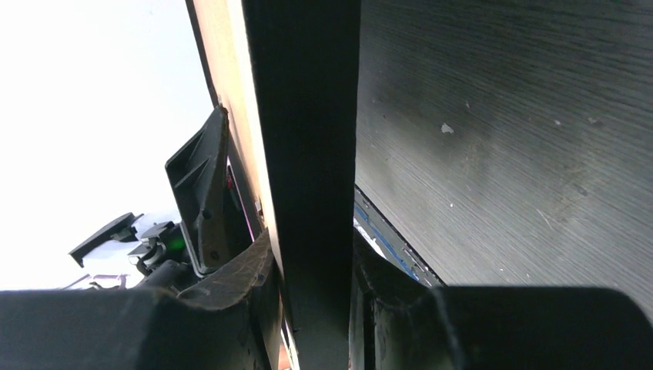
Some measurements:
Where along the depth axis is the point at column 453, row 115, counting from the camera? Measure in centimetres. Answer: 16.9
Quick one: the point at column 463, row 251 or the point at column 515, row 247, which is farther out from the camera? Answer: point at column 463, row 251
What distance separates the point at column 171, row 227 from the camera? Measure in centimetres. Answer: 39.2
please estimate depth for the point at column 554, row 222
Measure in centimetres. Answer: 14.2
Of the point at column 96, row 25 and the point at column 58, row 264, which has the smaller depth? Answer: point at column 96, row 25
